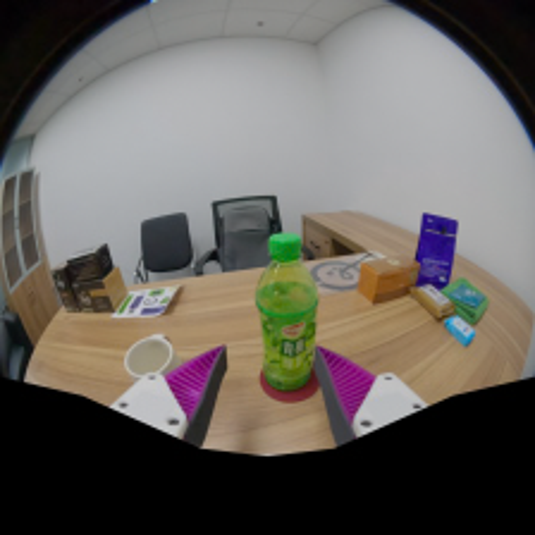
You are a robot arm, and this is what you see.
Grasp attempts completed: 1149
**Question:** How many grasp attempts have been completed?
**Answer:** A total of 1149 grasp attempts have been completed.

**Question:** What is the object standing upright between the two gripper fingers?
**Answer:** A green plastic bottle.

**Question:** I need to know which of the green plastic bottle located at <287, 314> and the round dark red coaster located at <290, 395> is farther from the camera.
**Answer:** The round dark red coaster

**Question:** Report the point-to-point distance between the orange box located at <388, 280> and the purple box located at <438, 249>. Report lengths in centimeters.
**Answer:** 19.4 cm

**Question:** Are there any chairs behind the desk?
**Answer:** Yes, there are.

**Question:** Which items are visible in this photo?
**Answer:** The photo shows a bottle on a dark red coaster, a white cup, several boxes and packets, a printed leaflet, a wooden desk, and two office chairs.

